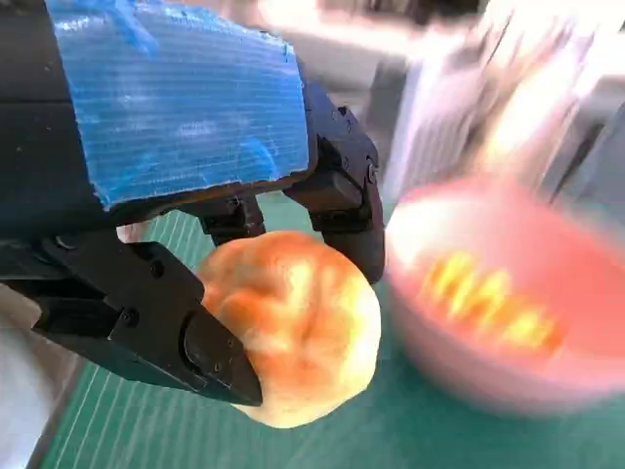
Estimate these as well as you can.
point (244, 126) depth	7.0 centimeters
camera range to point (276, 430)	24.8 centimeters
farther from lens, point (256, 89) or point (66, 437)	Point (66, 437)
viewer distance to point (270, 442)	24.1 centimeters
